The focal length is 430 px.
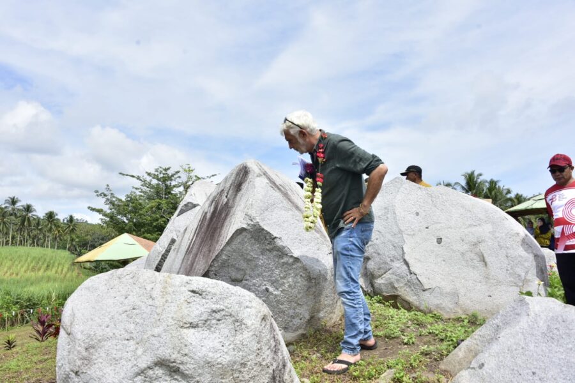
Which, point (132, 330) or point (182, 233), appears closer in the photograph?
point (132, 330)

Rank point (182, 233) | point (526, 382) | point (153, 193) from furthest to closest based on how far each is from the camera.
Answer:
point (153, 193)
point (182, 233)
point (526, 382)

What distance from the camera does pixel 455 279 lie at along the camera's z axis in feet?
19.5

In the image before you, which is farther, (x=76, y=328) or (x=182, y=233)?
(x=182, y=233)

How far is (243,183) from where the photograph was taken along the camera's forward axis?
16.6ft

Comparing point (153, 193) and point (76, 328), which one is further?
point (153, 193)

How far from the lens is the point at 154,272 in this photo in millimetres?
3082

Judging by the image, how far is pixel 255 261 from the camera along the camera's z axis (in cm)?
450

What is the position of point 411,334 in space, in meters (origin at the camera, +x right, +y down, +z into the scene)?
(1.38, 1.59, 4.81)

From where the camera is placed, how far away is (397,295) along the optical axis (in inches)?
241

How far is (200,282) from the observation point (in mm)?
2945

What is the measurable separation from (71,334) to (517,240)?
17.9 feet

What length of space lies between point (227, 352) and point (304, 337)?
215cm

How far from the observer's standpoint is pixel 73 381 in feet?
9.78

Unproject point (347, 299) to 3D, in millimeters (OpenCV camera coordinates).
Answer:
(565, 1018, 4098)

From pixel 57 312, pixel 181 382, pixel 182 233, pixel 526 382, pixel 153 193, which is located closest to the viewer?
pixel 181 382

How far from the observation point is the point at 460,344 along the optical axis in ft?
13.1

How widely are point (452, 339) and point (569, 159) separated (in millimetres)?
2259

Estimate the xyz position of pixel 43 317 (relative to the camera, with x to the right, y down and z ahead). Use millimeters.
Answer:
(-4183, 2160, 7418)

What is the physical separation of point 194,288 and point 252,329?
0.48 metres

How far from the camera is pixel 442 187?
22.1ft

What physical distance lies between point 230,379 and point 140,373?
58 cm

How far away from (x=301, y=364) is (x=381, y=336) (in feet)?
3.62
